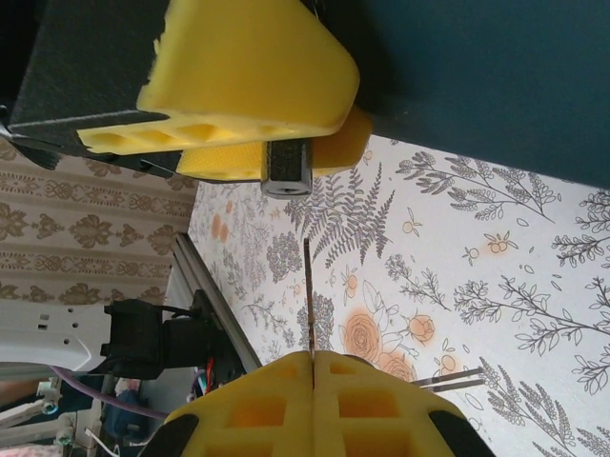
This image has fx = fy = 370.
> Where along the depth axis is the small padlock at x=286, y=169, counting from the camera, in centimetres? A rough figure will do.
Approximately 8 centimetres.
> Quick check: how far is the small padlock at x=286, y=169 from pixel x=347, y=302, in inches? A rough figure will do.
9 inches
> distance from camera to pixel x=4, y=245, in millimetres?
I'd estimate 636 millimetres.
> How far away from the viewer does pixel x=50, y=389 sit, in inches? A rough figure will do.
About 45 inches.
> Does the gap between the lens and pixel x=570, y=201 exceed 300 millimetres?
No
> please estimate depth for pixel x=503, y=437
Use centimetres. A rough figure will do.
Somewhere near 18 centimetres.
